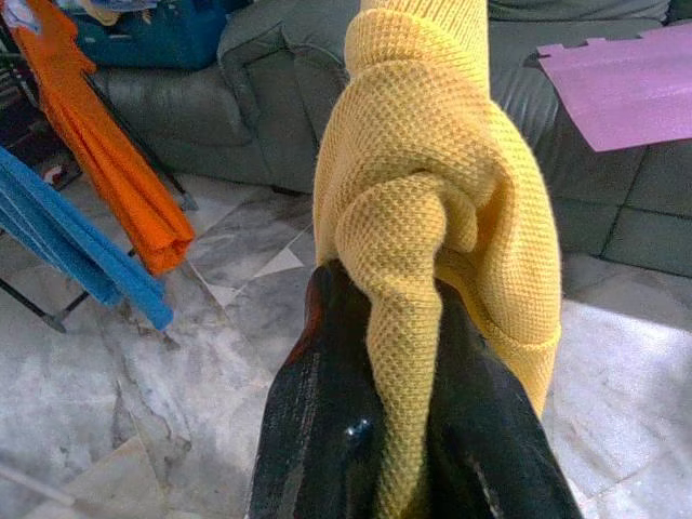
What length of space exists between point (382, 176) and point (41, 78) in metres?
0.821

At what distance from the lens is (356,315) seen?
6.7 centimetres

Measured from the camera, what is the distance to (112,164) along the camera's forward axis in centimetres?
77.8

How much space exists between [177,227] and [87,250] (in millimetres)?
196

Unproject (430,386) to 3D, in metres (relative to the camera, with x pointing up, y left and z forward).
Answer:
(-0.017, -0.011, 0.058)

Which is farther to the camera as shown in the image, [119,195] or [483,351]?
[119,195]

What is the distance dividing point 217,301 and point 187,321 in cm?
8.6

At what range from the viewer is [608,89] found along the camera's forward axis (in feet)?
2.428

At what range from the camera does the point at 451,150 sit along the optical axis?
63mm

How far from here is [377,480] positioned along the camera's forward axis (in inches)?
2.18

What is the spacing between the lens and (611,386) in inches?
32.22

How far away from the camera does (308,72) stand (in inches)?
36.48

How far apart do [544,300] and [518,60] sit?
95.1cm

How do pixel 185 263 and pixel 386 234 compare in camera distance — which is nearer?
pixel 386 234

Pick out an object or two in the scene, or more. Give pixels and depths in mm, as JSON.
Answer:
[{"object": "shirt", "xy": [433, 184], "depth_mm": 63}]

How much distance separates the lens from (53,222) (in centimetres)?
73.5

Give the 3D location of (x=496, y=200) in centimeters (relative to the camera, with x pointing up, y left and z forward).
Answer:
(0.9, -2.3, 6.8)
